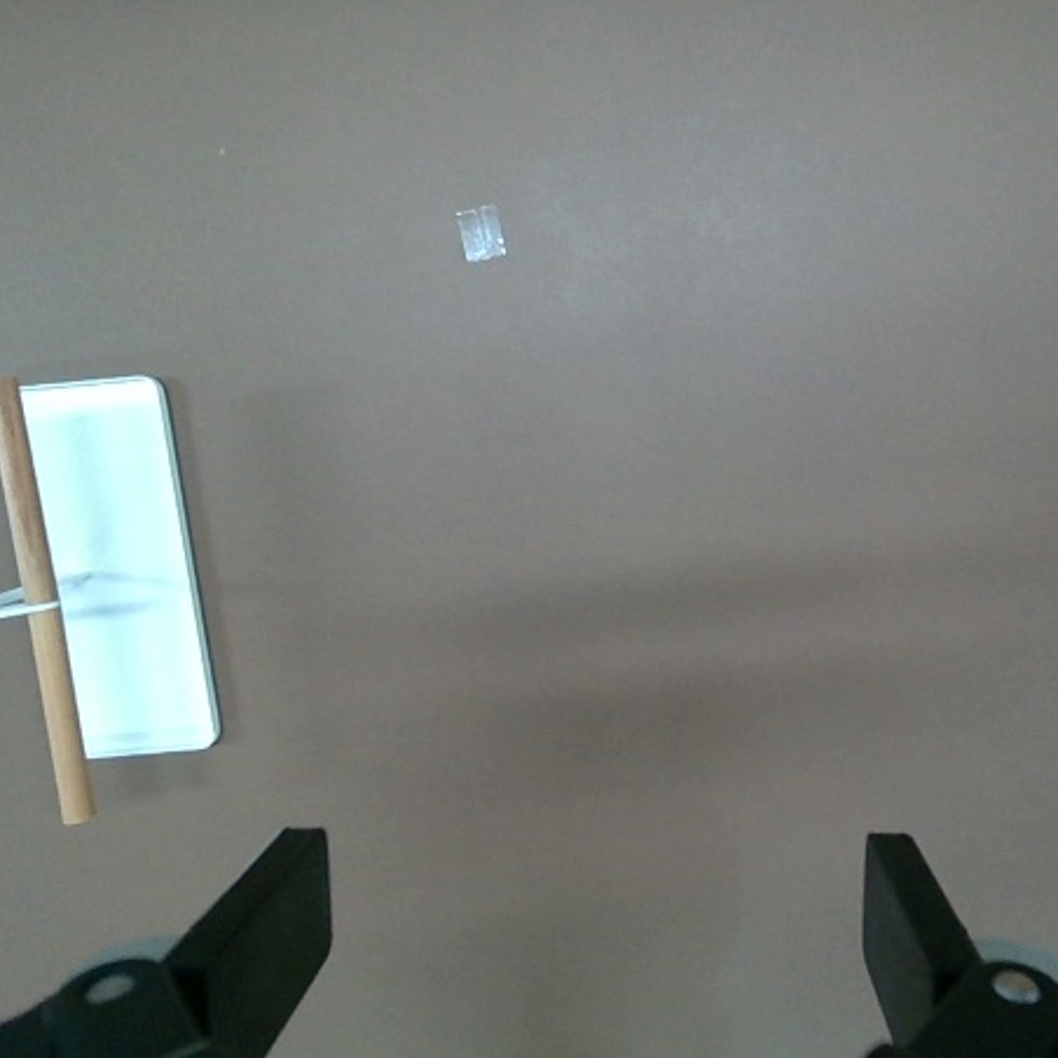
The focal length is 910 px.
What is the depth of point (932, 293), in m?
0.552
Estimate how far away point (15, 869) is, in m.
0.605
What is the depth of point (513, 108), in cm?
53.8
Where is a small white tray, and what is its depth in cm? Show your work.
Position in the image: (101, 431)
Edge pixels: (91, 383), (153, 753)
Span in the image = √((153 - 91)² + (753 - 383)²) = 375 px
Physical span ≈ 24.0 cm
Distance = focal length · physical span / span in the image = 910 · 24.0 / 375 = 58.2 cm
